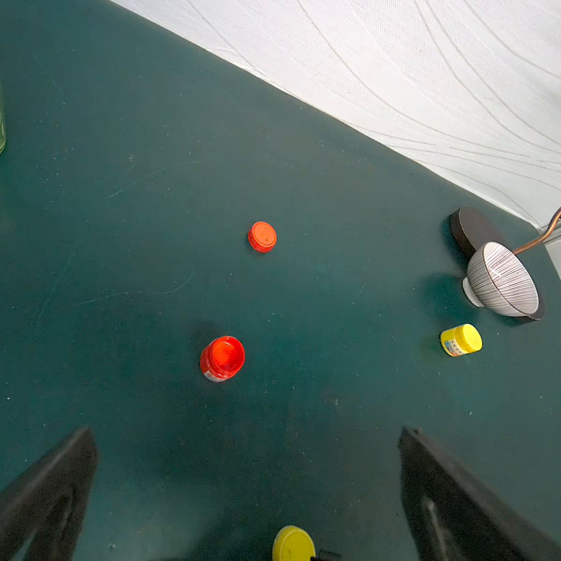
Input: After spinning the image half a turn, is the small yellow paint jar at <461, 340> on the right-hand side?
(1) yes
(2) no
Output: (2) no
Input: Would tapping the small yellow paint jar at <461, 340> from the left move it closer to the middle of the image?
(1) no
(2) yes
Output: (1) no
